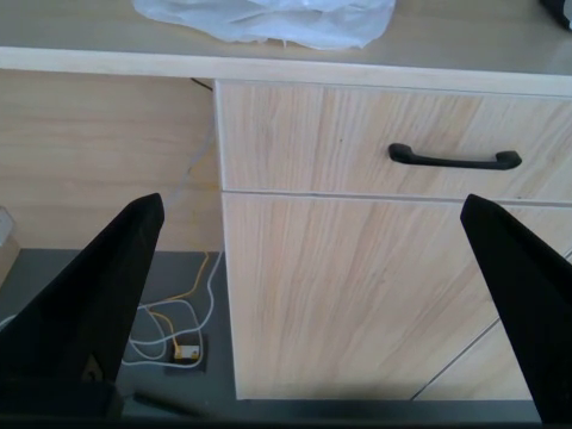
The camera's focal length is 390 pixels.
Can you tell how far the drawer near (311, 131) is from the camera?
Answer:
Its depth is about 14.2 inches.
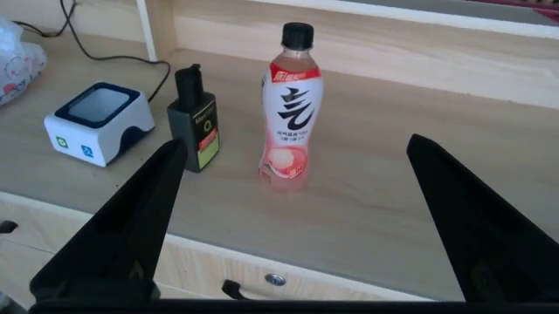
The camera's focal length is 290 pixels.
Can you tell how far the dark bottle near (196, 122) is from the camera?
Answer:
Its depth is about 13.8 inches.
